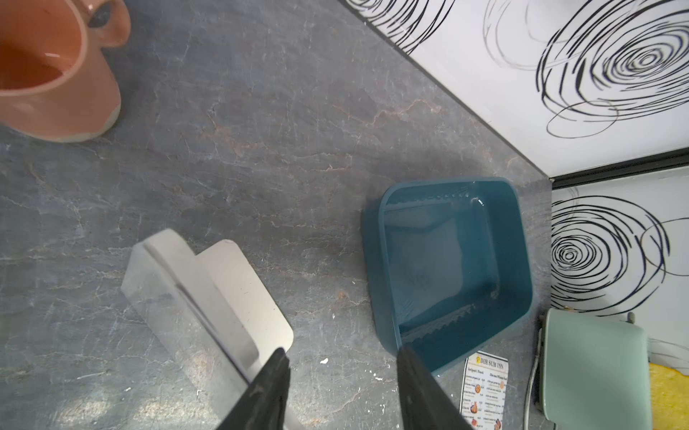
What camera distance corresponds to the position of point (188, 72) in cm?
28.3

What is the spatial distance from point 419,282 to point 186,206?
0.36 metres

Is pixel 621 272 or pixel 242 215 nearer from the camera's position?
pixel 242 215

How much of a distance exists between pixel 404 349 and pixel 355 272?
0.27m

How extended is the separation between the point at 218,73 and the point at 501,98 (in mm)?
583

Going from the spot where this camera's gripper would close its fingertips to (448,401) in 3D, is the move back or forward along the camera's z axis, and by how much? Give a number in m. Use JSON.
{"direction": "back", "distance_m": 0.030}

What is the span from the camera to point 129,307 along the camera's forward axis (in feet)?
0.77

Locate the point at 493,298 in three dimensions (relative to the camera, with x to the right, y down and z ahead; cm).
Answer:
(31.0, 15.5, 49.2)

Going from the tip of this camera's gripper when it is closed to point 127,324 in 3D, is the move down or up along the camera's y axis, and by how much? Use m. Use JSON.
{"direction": "down", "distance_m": 0.047}

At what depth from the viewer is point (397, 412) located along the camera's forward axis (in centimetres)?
36.7

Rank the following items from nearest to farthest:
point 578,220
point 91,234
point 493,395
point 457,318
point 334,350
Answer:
1. point 91,234
2. point 334,350
3. point 457,318
4. point 493,395
5. point 578,220

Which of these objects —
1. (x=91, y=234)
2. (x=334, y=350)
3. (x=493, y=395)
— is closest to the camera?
(x=91, y=234)

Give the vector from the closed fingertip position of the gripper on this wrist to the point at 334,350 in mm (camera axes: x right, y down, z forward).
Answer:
(-10, 121, 234)

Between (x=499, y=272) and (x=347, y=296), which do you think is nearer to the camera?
(x=347, y=296)

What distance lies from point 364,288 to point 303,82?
30.2 centimetres

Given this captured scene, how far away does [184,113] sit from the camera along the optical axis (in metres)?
0.28

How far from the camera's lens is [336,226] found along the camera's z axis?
1.160ft

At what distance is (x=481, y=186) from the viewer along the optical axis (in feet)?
1.50

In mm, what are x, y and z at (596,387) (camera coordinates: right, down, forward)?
(502, 313, 472)

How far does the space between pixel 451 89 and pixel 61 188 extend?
0.66 m

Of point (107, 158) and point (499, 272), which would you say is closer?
point (107, 158)

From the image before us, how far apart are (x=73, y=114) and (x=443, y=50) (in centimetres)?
56.4

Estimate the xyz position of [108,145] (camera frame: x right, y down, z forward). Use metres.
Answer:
(-0.234, -0.068, 0.240)

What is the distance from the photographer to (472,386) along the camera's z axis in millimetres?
455

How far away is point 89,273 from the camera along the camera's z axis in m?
0.22

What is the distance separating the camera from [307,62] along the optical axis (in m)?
0.36

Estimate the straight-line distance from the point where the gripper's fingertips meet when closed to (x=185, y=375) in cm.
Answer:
24.7
